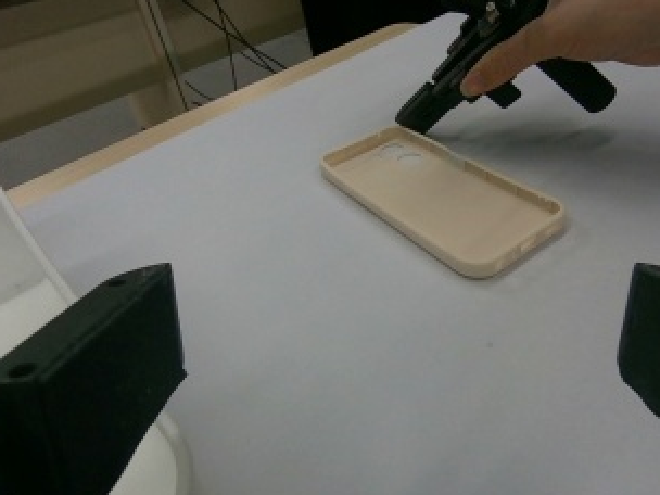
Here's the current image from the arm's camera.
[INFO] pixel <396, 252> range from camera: 28.2 cm
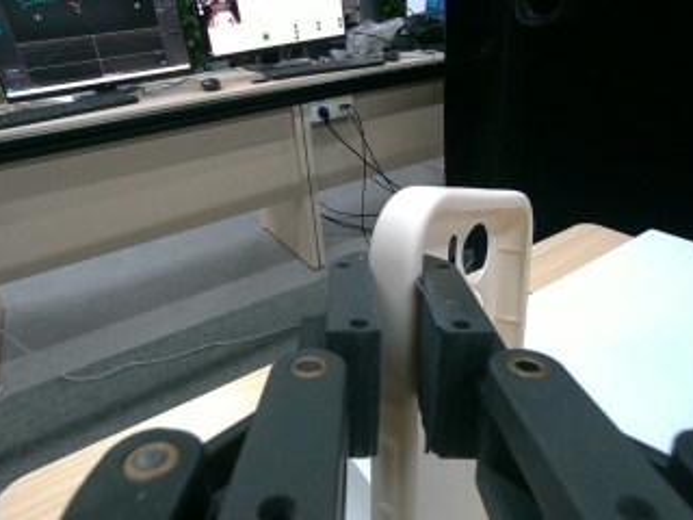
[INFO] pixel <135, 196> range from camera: 154.5 cm
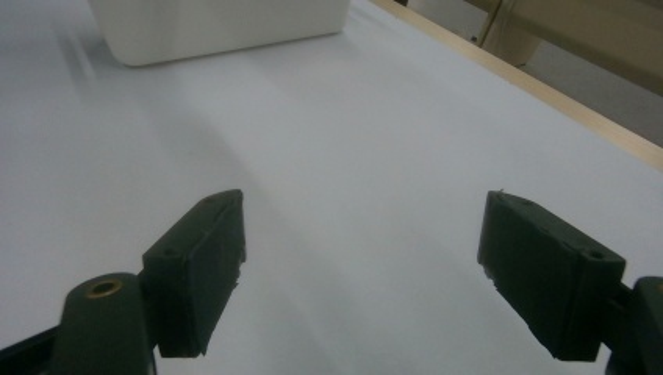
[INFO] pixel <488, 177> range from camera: 27.6 cm
